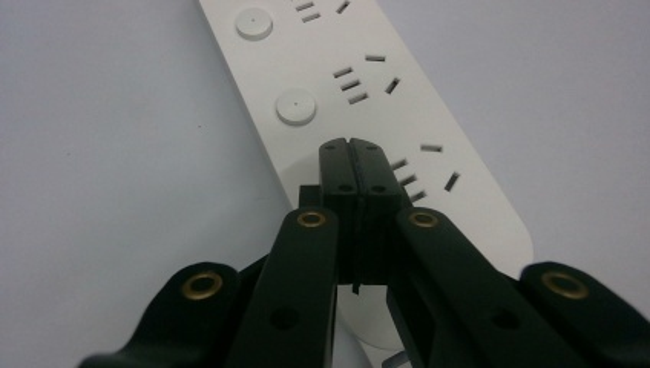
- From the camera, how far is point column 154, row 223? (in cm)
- That's 14 cm.
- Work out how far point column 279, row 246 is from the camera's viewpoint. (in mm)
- Looks like 68 mm.
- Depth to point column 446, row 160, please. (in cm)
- Approximately 12 cm.
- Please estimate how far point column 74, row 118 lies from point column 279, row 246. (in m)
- That's roughly 0.15 m.
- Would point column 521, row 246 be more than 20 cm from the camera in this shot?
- no
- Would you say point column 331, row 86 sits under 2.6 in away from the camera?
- no
